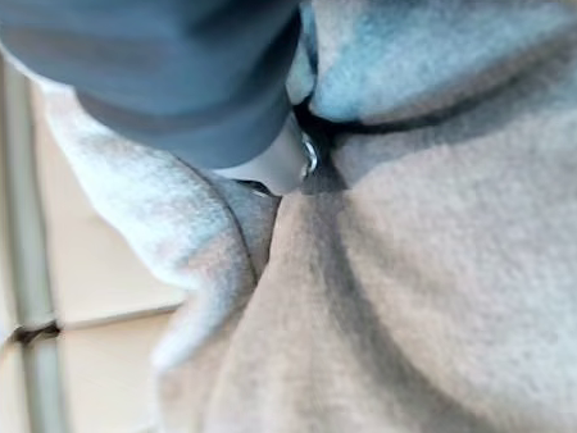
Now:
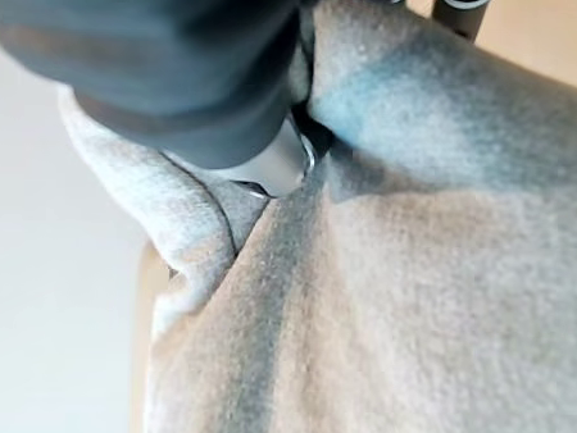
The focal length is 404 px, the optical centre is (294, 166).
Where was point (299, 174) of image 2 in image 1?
moved
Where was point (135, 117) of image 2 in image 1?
on the gripper
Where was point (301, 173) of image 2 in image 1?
moved
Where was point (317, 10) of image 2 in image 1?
moved
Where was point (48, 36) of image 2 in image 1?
on the gripper
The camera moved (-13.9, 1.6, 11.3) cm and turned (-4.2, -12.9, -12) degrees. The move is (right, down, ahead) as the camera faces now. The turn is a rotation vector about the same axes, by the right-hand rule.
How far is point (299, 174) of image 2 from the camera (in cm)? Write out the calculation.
Same point in image 1: it moved, so can't triangulate
Depth by eye: about 9.7 cm
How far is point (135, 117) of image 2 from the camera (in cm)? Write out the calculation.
Same point in image 1: it moves with the camera, so can't triangulate
Depth by eye: about 7.0 cm
